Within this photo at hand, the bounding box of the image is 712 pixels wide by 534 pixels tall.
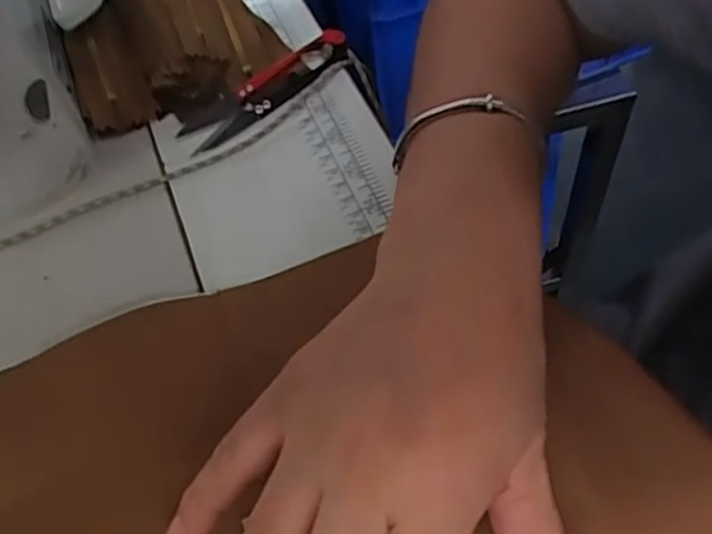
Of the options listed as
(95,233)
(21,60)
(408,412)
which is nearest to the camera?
(408,412)

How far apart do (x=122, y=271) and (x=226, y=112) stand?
0.338ft

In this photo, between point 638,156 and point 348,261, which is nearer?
point 348,261

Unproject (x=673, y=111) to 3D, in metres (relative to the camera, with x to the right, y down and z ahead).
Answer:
(0.353, -0.173, 0.764)

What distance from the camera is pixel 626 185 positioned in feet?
2.668

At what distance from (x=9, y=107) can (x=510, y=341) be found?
0.234m

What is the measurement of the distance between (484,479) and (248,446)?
0.074m

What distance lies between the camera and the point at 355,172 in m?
0.337

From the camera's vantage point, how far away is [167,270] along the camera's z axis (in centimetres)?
31.6

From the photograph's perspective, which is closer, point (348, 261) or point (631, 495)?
point (631, 495)

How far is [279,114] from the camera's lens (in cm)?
35.9

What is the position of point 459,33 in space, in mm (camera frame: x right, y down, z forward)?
(48, -109, 321)

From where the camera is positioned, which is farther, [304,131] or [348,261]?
[304,131]

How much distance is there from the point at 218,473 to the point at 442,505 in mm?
76

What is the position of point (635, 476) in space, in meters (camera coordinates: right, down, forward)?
(0.100, 0.075, 0.245)

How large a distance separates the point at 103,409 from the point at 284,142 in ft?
0.533

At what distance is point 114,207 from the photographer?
0.336 meters

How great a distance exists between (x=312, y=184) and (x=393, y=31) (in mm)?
293

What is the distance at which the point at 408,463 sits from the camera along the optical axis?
0.188m

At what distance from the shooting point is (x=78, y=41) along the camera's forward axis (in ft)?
1.254

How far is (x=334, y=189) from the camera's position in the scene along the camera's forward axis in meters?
0.334

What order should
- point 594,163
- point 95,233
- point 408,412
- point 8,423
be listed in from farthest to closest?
1. point 594,163
2. point 95,233
3. point 8,423
4. point 408,412

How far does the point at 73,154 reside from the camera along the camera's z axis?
33.8cm
